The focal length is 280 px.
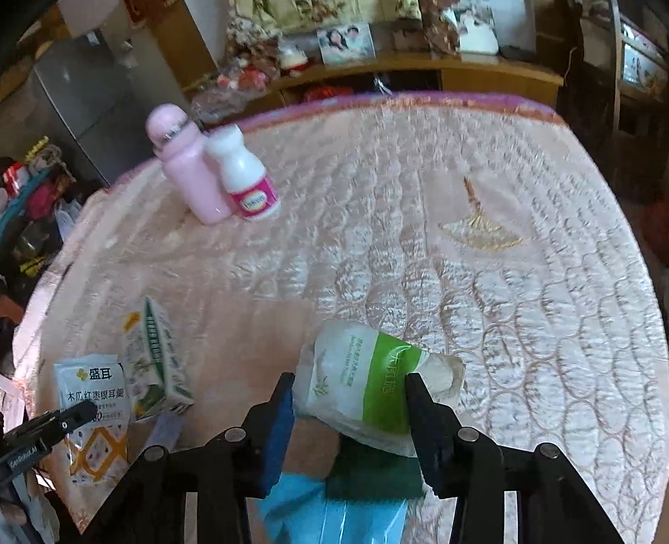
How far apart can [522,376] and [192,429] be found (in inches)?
9.71

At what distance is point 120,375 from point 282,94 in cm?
133.0

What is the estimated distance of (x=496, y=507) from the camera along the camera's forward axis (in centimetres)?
3.8

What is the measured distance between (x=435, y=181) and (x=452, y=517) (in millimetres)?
295

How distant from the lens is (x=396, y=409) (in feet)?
0.334

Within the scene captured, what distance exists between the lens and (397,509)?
105mm

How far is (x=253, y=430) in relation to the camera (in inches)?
2.92

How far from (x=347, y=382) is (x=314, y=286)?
130mm

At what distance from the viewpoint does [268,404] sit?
0.088 metres

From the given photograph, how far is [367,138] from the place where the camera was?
37.2cm

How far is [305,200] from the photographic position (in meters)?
0.310

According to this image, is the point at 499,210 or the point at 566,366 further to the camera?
the point at 499,210

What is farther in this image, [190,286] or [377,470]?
[190,286]

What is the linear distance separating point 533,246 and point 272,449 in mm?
241

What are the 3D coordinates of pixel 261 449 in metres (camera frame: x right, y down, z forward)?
(-0.021, 0.049, 0.066)

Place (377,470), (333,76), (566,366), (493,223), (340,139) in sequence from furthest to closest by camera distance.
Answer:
1. (333,76)
2. (340,139)
3. (493,223)
4. (566,366)
5. (377,470)

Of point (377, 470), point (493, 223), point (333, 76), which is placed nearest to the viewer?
point (377, 470)

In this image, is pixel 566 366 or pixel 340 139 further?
pixel 340 139

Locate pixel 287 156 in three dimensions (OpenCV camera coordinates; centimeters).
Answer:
(-7.1, -17.6, 39.8)

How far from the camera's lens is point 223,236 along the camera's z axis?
0.316m

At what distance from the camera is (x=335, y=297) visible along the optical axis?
21.9cm

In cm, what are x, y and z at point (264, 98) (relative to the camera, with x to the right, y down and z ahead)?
(-33.7, -84.0, 113.9)

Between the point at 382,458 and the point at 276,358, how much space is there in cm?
11.3
